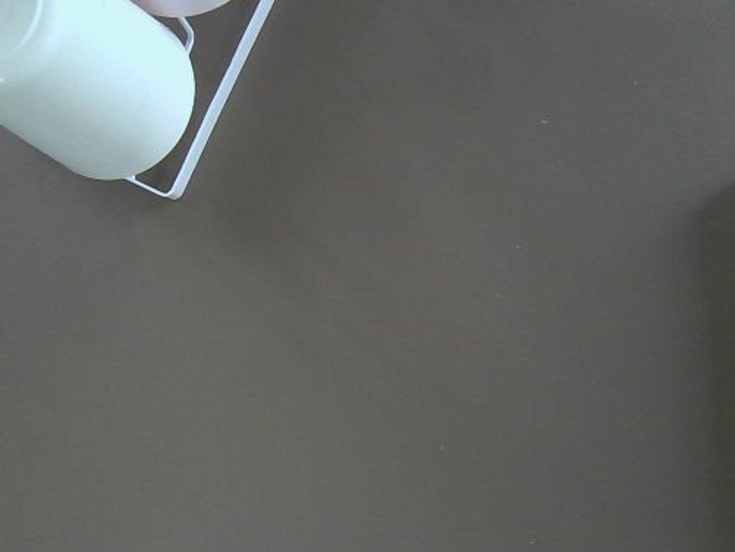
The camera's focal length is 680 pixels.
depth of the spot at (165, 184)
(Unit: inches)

I'd estimate 14.8 inches.

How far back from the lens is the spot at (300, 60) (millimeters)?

Its depth is about 373 millimeters.

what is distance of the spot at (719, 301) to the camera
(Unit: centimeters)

Depth: 35.7 centimeters.

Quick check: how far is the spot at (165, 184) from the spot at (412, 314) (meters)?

Just about 0.154 meters.

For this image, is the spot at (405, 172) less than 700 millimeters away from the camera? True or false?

true

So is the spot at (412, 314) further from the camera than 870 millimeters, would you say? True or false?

false

